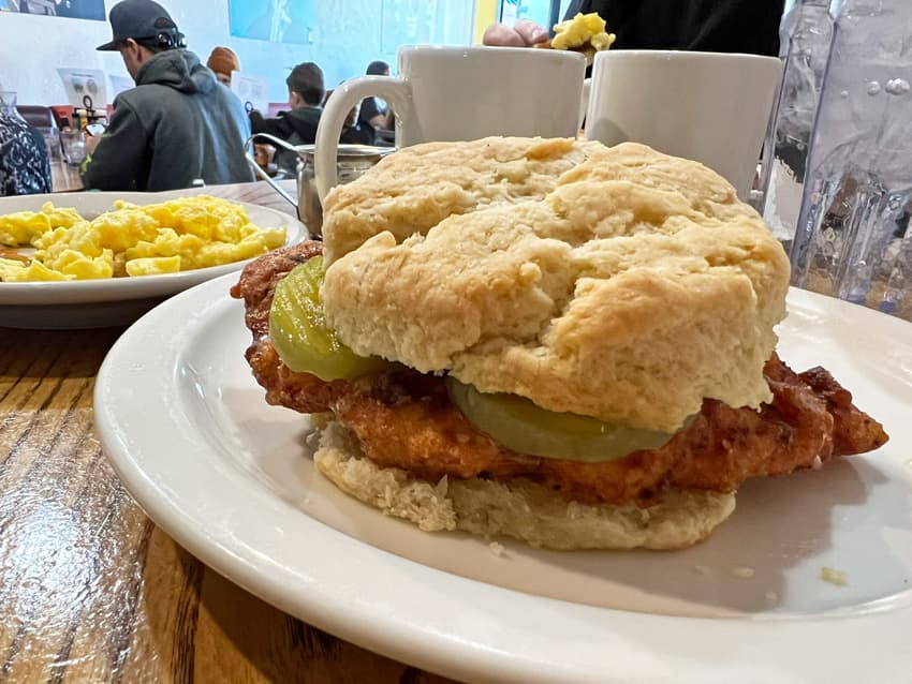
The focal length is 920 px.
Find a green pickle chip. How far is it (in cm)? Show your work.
Location: (549, 428)
Edge pixels: (453, 402), (665, 443)
Span in pixels = √((665 − 453)² + (443 − 402)²) = 216 px
Real span ≈ 4.3 cm
Depth = focal length × real span / span in pixels = 920 × 4.3 / 216 = 18.3 cm
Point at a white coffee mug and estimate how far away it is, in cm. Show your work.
Location: (462, 99)
Edge pixels: (321, 120), (583, 77)
Span in pixels = √((583 − 321)² + (120 − 77)²) = 266 px
Real span ≈ 11.6 cm
Depth = focal length × real span / span in pixels = 920 × 11.6 / 266 = 40.1 cm
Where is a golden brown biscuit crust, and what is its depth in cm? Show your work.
Location: (558, 277)
Edge pixels: (326, 238), (783, 312)
Span in pixels = √((783 − 326)² + (312 − 238)²) = 463 px
Real span ≈ 9.5 cm
Depth = focal length × real span / span in pixels = 920 × 9.5 / 463 = 18.9 cm
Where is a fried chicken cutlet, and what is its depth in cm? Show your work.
Location: (468, 451)
Edge pixels: (259, 382), (876, 446)
Span in pixels = √((876 − 259)² + (446 − 382)²) = 620 px
Real span ≈ 13.7 cm
Depth = focal length × real span / span in pixels = 920 × 13.7 / 620 = 20.3 cm
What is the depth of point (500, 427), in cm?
18.7
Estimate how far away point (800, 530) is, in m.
0.204
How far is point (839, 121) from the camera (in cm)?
45.6
